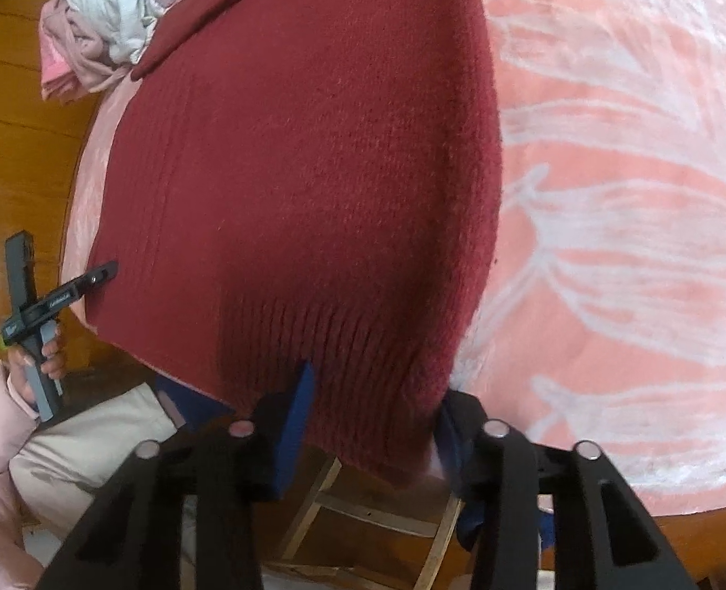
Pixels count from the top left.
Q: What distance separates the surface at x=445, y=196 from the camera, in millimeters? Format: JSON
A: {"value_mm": 105}
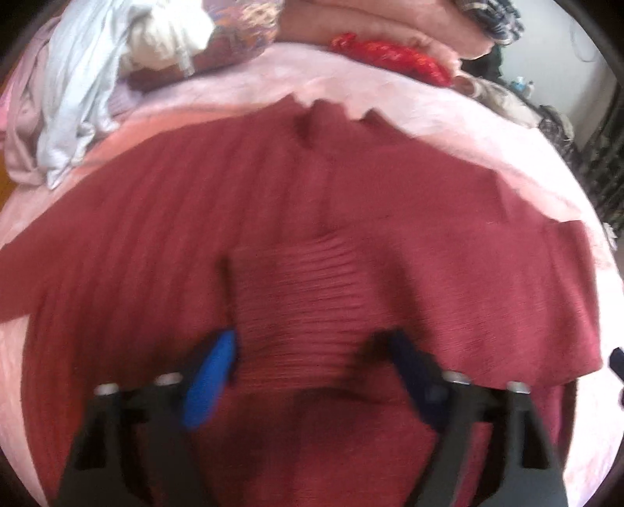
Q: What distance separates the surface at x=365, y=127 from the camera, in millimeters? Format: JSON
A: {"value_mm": 191}
